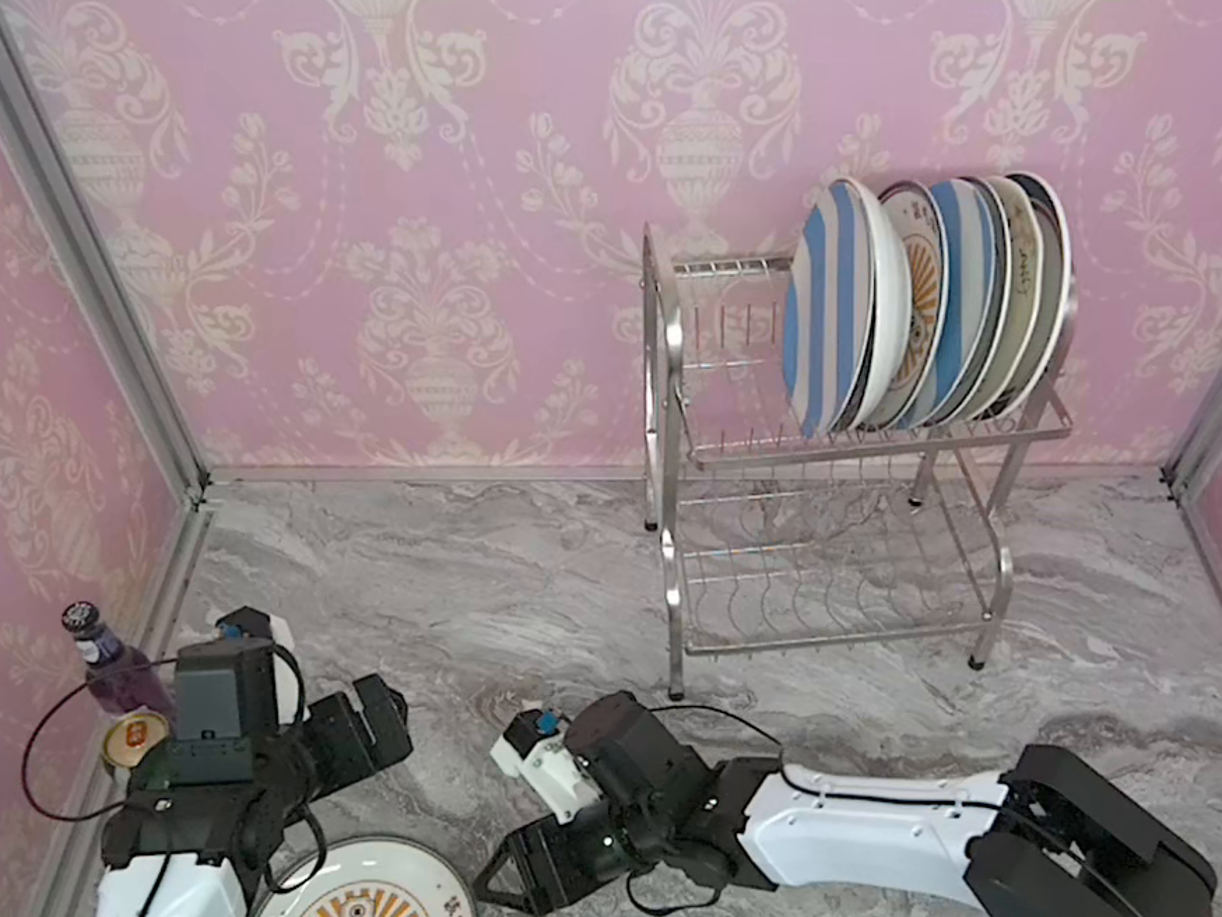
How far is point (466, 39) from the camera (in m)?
0.886
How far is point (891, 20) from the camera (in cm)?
87.0
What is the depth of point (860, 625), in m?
1.100
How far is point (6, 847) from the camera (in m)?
0.932
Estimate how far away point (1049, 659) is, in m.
1.075
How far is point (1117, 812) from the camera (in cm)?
53.2
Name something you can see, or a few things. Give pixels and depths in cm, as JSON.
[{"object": "purple drink bottle", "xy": [120, 677], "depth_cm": 89.5}]
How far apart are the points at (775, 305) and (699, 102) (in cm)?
19.2
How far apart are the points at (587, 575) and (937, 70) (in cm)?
59.2
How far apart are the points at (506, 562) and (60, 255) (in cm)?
52.9
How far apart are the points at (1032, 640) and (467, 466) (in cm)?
67.9
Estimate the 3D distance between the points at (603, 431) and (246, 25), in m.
0.541
